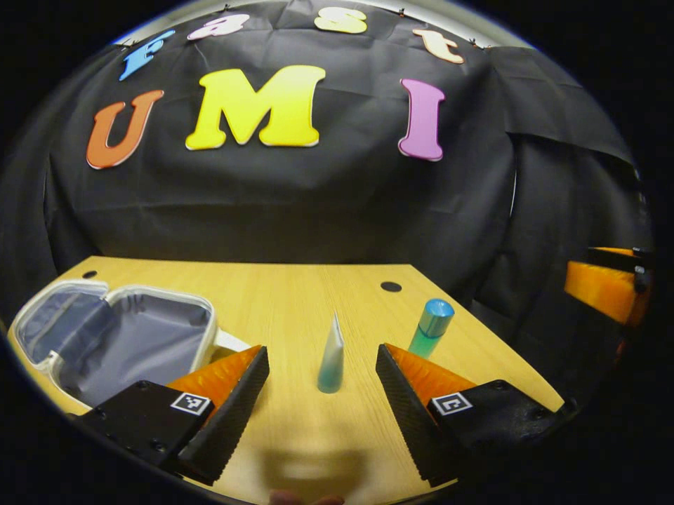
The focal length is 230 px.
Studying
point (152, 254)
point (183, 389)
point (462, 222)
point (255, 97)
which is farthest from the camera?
point (462, 222)

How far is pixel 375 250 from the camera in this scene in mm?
618

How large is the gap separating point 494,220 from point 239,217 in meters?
0.742

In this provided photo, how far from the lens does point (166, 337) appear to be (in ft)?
0.786

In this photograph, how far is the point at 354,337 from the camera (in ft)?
1.084

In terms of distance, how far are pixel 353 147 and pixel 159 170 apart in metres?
0.510

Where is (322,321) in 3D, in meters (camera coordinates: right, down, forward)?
(-0.024, 0.135, 0.365)

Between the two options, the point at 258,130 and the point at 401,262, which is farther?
the point at 401,262

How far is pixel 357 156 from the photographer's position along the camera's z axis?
49.6cm

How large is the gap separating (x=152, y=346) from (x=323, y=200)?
1.621 feet

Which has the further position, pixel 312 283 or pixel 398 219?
pixel 398 219

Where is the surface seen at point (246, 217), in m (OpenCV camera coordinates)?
(-0.221, -0.099, 0.506)

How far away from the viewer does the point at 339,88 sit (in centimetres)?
41.5

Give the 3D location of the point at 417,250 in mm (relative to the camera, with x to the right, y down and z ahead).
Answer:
(245, -9, 647)

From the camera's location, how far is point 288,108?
41.7cm

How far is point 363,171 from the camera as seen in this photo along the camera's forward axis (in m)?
0.515

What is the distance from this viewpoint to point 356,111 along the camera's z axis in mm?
449

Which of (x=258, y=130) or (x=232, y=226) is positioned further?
(x=232, y=226)

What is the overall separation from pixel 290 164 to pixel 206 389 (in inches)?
20.03

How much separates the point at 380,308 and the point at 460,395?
365 mm

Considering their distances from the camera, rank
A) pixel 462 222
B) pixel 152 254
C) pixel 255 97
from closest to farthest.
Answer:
pixel 255 97 → pixel 152 254 → pixel 462 222

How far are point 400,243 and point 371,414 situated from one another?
517 mm

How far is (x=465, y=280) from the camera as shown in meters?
0.675
